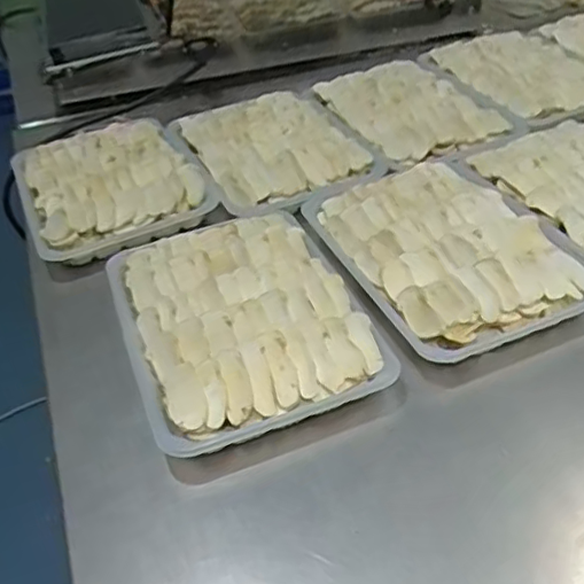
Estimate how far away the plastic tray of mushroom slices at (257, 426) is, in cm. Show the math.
Endpoints: (144, 413), (386, 339)
Actual span ≈ 18.8 cm
Span in the image = √((386 − 144)² + (413 − 339)²) = 253 px
Focal length ≈ 650 px
Distance = focal length × actual span / span in the image = 650 × 18.8 / 253 = 48.3 cm
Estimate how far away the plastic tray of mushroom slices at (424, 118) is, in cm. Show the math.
Endpoints: (312, 88), (511, 129)
Actual span ≈ 22.8 cm
Span in the image = √((511 − 312)² + (129 − 88)²) = 203 px
Distance = focal length × actual span / span in the image = 650 × 22.8 / 203 = 73.0 cm
